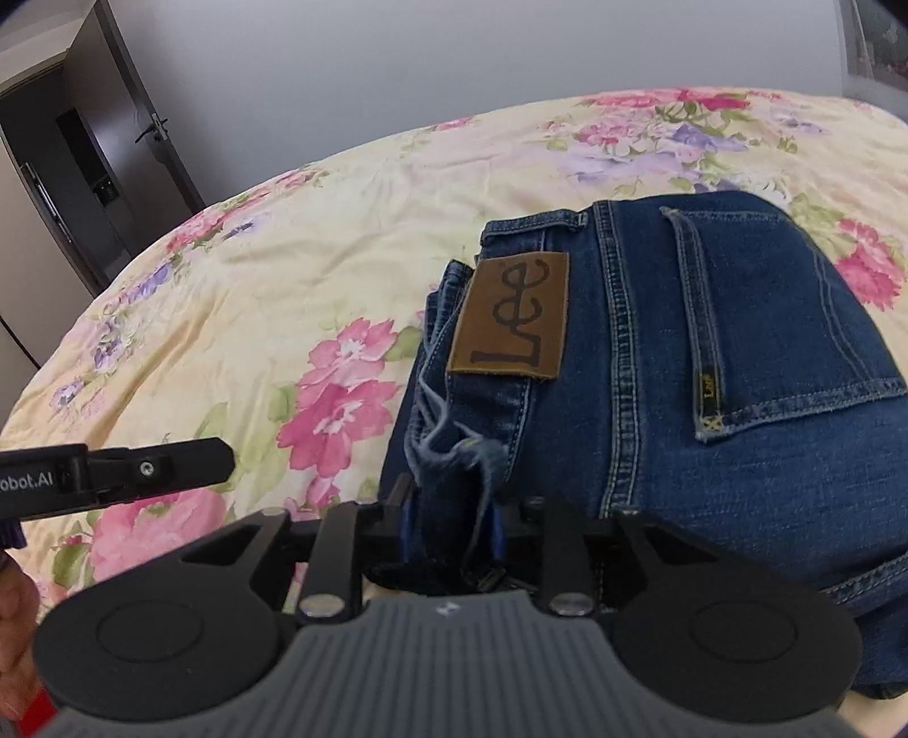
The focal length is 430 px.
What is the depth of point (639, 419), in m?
0.148
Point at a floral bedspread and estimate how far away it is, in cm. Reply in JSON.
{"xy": [266, 326], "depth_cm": 36.1}
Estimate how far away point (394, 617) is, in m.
0.054
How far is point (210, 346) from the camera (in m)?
0.372
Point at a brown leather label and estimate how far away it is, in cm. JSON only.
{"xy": [512, 318], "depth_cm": 19.6}
